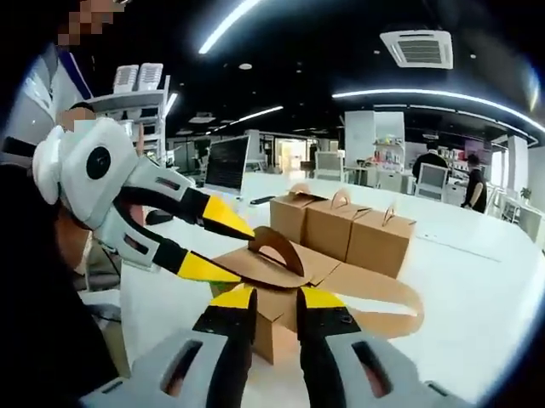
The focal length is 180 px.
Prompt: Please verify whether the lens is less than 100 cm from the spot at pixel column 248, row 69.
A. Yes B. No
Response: B. No

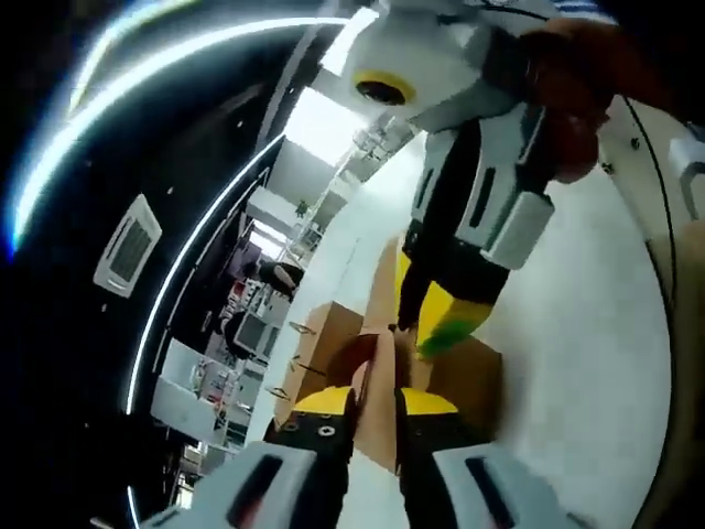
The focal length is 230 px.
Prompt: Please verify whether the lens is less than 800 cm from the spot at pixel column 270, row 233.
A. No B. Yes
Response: B. Yes

